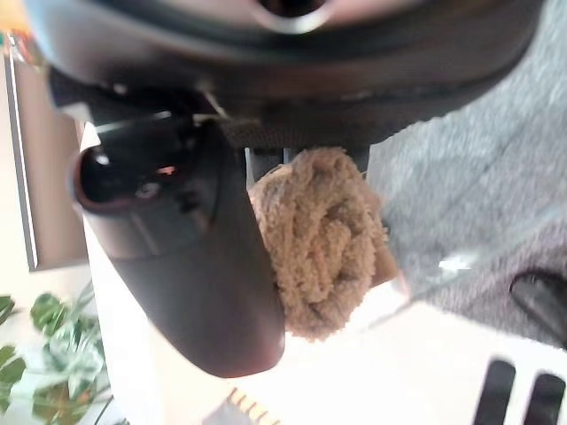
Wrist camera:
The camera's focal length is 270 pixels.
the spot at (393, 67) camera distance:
4 centimetres
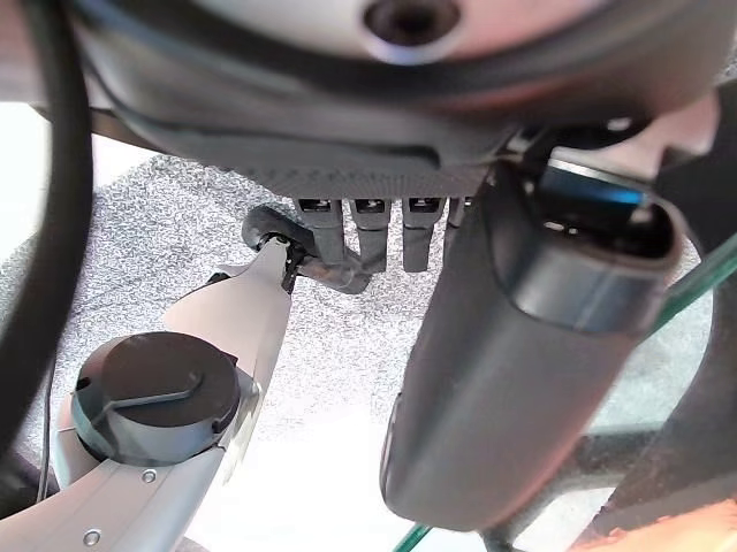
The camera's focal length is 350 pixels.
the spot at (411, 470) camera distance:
8 centimetres
